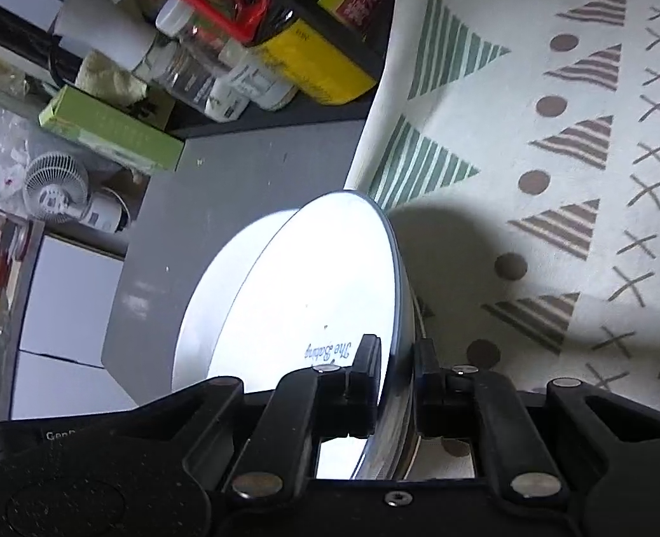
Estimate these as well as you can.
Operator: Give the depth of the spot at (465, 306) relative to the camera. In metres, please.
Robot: 0.230
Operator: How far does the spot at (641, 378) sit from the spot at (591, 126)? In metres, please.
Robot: 0.125
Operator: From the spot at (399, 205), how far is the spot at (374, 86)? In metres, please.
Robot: 0.082
